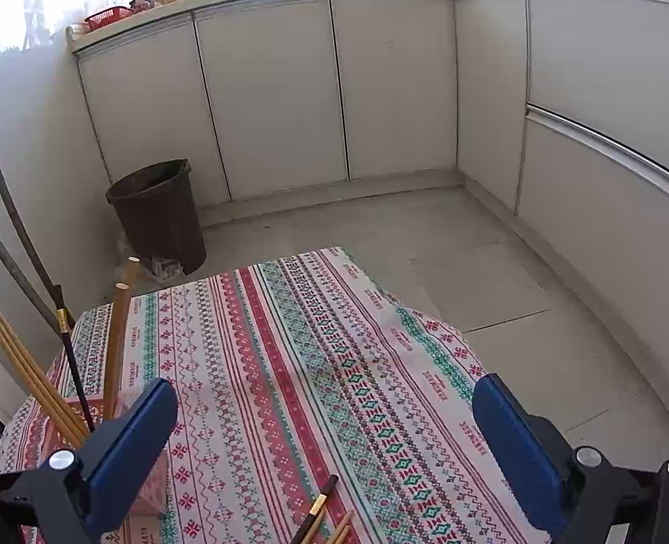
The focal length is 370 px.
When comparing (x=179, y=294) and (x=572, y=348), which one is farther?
(x=572, y=348)

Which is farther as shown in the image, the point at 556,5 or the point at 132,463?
the point at 556,5

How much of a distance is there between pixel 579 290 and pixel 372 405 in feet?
2.332

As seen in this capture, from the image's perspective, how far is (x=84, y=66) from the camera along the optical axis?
80.7 cm

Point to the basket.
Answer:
[152,488]

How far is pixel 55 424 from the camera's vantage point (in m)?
0.220

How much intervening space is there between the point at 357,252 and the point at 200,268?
464 millimetres

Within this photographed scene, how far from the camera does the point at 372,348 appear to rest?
389mm

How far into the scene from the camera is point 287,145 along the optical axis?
43.75 inches

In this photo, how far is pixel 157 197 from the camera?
0.843 meters

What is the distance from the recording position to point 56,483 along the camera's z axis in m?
0.051

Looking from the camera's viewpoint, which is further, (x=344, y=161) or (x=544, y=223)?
(x=344, y=161)

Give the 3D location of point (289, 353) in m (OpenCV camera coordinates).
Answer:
(-0.049, 0.089, 0.393)

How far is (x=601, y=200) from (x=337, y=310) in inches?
23.54

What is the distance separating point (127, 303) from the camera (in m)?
0.224

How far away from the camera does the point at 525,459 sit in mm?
73

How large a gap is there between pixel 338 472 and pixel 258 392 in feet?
0.397

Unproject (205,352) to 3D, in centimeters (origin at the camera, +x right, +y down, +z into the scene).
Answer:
(-15.0, 9.4, 40.3)
